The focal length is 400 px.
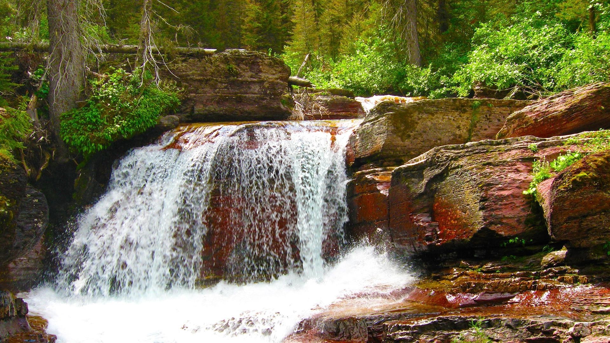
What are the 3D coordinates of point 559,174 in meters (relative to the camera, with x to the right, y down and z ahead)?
(3.42, 0.04, 5.31)

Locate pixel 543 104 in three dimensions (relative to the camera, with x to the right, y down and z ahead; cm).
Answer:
(472, -132, 782)

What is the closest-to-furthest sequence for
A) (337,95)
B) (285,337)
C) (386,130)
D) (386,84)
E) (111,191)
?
1. (285,337)
2. (386,130)
3. (111,191)
4. (337,95)
5. (386,84)

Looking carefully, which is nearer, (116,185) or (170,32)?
(116,185)

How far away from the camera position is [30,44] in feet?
40.0

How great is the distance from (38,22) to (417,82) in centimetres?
1450

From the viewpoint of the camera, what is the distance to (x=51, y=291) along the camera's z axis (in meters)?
9.66

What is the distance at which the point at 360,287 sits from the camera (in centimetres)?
736

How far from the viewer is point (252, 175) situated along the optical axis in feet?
33.1

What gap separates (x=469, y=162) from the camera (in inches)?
265

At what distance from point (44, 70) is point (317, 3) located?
851 inches

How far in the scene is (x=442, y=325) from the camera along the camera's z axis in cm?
482

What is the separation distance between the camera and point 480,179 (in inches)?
256

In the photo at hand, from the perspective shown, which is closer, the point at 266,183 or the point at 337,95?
the point at 266,183

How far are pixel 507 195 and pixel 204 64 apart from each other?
36.9 feet

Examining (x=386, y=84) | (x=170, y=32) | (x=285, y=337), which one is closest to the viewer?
(x=285, y=337)

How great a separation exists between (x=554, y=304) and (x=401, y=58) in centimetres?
1795

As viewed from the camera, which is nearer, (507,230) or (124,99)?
(507,230)

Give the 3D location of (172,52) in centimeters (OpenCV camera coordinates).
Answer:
(-469, -423, 1407)

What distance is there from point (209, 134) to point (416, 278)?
678cm

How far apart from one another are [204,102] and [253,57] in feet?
8.25

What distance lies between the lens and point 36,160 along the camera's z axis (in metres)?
11.1

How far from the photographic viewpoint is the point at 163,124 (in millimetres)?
12492
